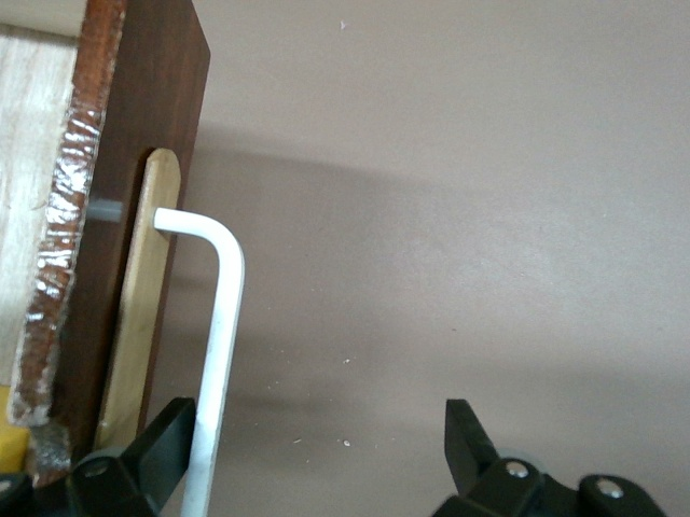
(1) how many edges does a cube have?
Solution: 12 edges
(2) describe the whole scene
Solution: A dark brown wooden panel with clear tape along its edge is on the left, with a light wood strip and a white pull handle on its face. Two black gripper fingers reach in from the bottom, and a bit of something yellow shows at the left edge. The rest is a plain greyish surface with shadows and a few small white specks.
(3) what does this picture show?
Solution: A gripper's black fingers near a white handle on a dark brown wooden panel, over a plain greyish surface.
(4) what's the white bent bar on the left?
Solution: It's a pull handle attached to a dark brown wooden panel.
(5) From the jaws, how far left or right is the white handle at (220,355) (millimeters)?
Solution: 31mm left
